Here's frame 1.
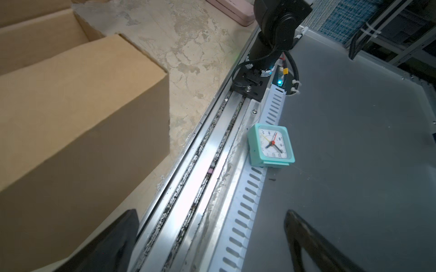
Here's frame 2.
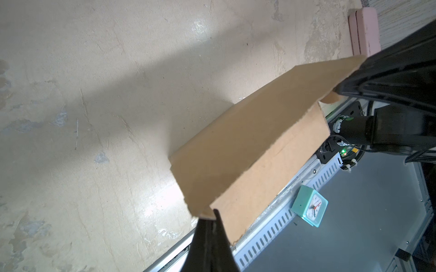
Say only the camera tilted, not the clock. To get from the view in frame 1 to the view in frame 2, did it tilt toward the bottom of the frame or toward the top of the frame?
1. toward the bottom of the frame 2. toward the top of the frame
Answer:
2
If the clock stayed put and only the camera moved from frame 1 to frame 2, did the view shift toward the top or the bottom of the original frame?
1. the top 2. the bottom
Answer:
1
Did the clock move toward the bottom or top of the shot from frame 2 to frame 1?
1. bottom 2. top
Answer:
2
